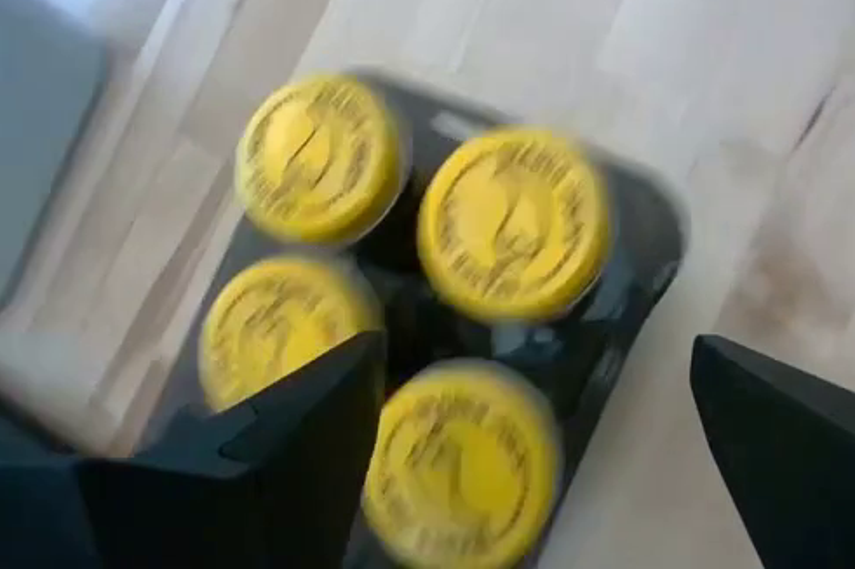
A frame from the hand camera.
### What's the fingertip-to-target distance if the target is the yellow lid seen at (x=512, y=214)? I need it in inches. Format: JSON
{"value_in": 1.8}

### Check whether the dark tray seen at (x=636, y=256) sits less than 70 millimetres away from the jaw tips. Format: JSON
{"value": false}

